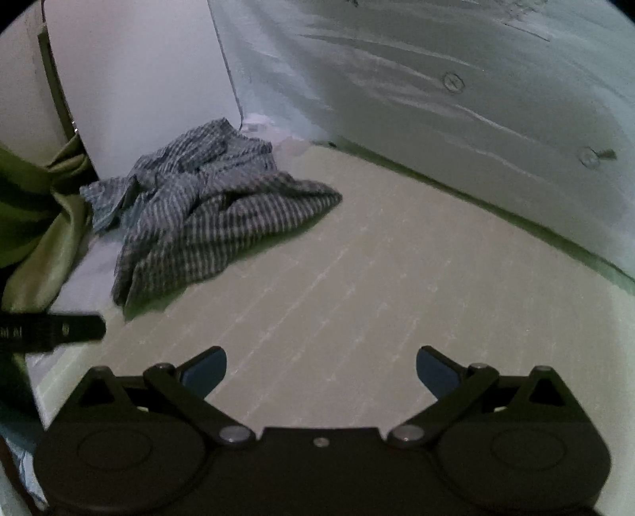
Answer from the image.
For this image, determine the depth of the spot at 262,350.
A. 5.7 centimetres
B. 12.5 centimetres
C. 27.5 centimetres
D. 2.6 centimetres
C
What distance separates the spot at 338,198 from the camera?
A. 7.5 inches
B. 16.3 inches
B
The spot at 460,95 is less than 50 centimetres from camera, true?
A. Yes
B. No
A
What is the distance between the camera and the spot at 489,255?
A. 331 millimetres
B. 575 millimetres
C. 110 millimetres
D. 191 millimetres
A
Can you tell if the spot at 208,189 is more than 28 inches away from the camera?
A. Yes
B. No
B
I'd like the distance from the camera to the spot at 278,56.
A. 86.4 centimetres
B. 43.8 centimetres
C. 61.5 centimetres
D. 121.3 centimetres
B
